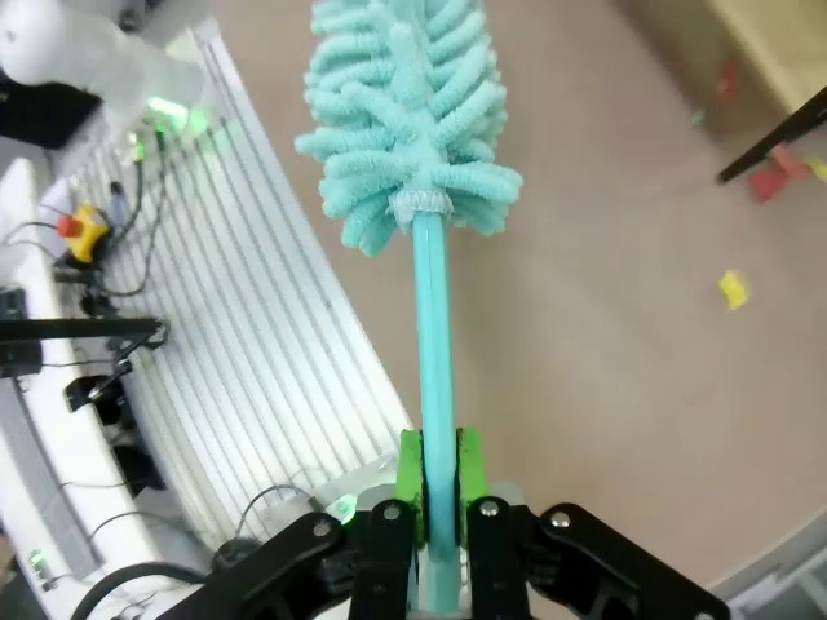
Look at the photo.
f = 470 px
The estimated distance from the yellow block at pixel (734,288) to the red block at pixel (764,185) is 12 cm.
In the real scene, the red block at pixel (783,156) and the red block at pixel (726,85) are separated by 10 cm, point to point.
